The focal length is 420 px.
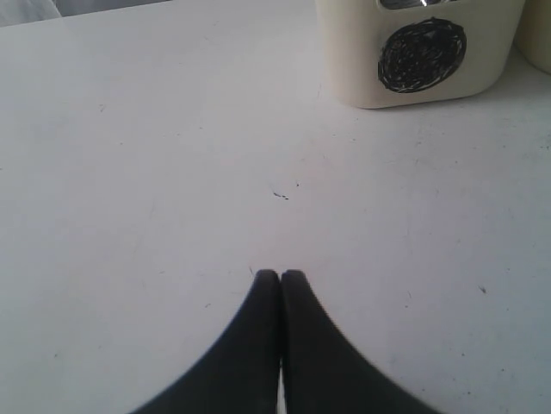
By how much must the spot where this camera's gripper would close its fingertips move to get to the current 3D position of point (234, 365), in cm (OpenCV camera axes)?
(-0.8, -0.2, -4.8)

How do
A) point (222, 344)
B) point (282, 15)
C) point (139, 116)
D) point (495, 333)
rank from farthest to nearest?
1. point (282, 15)
2. point (139, 116)
3. point (495, 333)
4. point (222, 344)

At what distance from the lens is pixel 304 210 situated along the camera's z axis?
306mm

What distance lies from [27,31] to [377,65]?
0.577 m

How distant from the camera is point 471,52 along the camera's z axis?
0.329m

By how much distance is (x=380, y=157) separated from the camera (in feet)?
1.096

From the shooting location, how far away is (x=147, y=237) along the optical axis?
31.0cm

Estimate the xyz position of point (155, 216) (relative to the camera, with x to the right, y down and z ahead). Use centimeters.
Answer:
(-9.1, 2.2, 32.5)

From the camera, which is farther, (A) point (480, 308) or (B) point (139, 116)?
(B) point (139, 116)

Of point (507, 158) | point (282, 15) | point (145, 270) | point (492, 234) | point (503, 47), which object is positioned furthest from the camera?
point (282, 15)

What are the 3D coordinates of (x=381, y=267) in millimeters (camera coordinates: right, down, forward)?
(66, 49, 262)

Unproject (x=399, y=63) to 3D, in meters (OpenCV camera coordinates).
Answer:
(0.098, -0.097, 0.333)

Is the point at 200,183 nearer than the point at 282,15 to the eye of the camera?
Yes

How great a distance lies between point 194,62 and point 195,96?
75 millimetres

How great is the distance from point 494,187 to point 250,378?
0.277m

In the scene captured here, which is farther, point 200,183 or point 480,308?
point 200,183

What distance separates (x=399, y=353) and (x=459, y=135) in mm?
189

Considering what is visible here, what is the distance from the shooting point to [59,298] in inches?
11.09

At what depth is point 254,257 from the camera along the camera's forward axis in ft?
0.924

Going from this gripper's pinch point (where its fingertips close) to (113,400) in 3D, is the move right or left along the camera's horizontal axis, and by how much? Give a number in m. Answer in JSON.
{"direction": "left", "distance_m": 0.087}

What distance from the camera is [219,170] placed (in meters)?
0.352

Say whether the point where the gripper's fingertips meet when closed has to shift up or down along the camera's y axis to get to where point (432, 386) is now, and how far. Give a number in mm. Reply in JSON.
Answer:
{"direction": "down", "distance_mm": 65}

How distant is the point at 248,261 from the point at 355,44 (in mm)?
184

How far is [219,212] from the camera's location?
1.039 feet

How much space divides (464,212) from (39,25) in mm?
678

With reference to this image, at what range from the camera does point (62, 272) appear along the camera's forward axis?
0.978 feet

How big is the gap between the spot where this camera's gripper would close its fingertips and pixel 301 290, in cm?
1.9
